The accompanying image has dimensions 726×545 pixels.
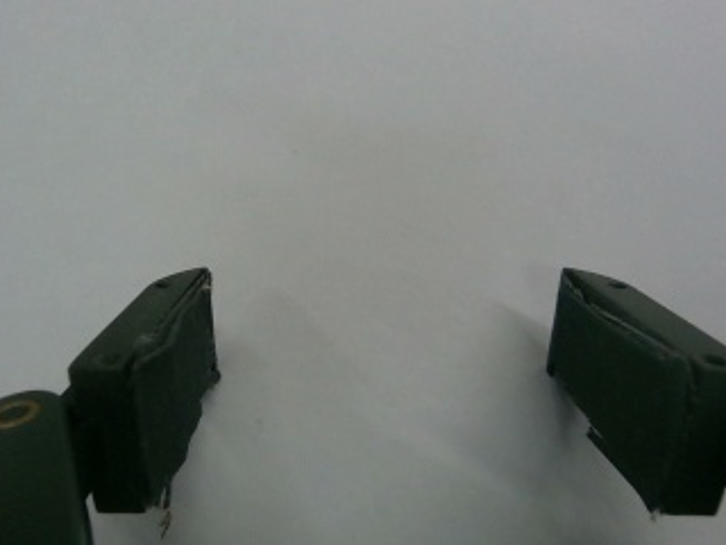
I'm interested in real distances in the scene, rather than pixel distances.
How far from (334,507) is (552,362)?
0.05 metres

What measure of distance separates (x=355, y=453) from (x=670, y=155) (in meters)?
0.12

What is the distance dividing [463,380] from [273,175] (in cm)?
7.0

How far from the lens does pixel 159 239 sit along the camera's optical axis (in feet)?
0.39

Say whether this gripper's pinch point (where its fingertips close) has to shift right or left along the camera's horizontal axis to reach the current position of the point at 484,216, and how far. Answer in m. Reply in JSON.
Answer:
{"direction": "right", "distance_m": 0.026}

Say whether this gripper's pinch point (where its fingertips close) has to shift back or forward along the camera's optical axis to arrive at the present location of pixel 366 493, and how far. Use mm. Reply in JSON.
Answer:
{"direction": "back", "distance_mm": 20}

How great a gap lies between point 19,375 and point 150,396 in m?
0.06

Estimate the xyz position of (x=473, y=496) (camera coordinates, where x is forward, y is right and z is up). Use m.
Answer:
(0.094, 0.021, -0.042)

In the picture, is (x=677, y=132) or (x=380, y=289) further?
(x=677, y=132)

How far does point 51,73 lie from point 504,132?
13.8cm

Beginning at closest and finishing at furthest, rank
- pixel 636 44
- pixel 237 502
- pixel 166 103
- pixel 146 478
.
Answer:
pixel 146 478, pixel 237 502, pixel 166 103, pixel 636 44

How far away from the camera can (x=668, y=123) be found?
0.14 m

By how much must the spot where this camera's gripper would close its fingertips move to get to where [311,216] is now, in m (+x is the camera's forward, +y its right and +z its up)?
(0.010, -0.017, 0.020)

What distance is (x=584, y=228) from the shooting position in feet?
0.41

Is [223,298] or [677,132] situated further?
[677,132]

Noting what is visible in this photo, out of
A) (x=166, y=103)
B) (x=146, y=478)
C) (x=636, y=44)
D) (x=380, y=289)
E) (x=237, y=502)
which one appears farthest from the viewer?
(x=636, y=44)

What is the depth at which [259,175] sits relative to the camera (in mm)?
129

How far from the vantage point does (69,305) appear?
4.29 inches

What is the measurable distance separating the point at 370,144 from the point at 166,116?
0.06 metres

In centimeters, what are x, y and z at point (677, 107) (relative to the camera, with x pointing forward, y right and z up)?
(14.9, 9.3, 4.9)

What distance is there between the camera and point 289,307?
0.362 feet

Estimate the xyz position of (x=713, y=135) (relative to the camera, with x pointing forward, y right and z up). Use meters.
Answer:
(0.144, 0.100, 0.039)

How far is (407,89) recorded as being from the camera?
0.15m

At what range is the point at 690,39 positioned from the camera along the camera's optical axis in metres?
0.17

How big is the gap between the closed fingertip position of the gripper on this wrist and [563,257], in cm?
4.6

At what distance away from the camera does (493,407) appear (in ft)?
0.34

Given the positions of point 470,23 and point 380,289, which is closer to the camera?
point 380,289
